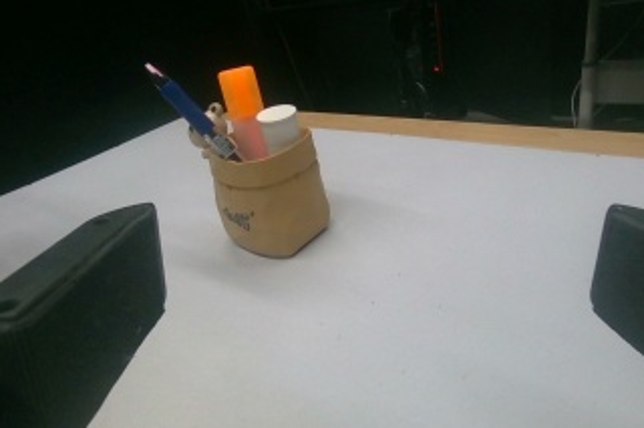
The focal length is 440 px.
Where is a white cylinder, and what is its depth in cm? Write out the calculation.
Location: (276, 127)
Opposite edges: (272, 107), (289, 141)
Size in the image = sqrt((289 - 272)**2 + (141 - 107)**2) = 38 px
True size ~ 2.6 cm
Depth = focal length * true size / size in the image = 440 * 2.6 / 38 = 30.1 cm
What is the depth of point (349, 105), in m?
1.619
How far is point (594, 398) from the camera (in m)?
0.177
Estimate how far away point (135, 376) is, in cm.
23.5
